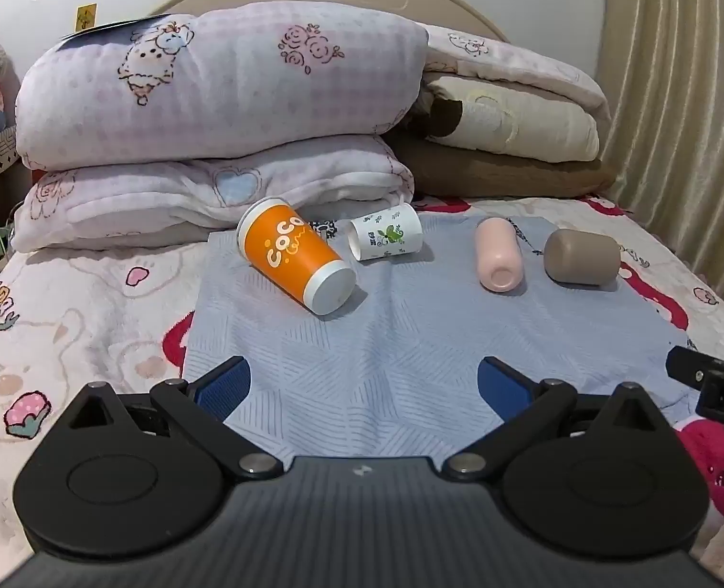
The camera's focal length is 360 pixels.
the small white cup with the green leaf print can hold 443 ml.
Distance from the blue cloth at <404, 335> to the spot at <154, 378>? Around 10.1 inches.
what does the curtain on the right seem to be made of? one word fabric
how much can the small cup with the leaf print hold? it can hold 443 ml.
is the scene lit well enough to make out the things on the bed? yes, it's evenly lit
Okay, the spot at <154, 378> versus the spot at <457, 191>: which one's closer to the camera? Pretty sure it's the spot at <154, 378>.
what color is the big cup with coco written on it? orange and white
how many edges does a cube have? 12 edges
